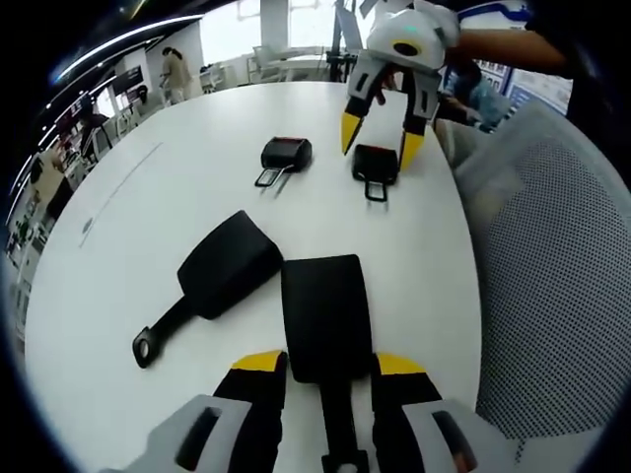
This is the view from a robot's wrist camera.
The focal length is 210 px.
Range to the surface at column 488, row 293?
6.2 inches

Tell me the distance from the viewpoint to the surface at column 324, row 224.
7.3 inches

Tell me the distance from the camera to the surface at column 416, row 146.
7.6 inches

Looking at this photo, would you say the surface at column 399, row 170 is nearer to the camera than the surface at column 494, row 268? Answer yes or no.
No

How much is the distance from the surface at column 484, row 267 to the surface at column 449, row 170?
6.0 inches

At what distance from the camera does the surface at column 484, row 267 appear?
6.8 inches

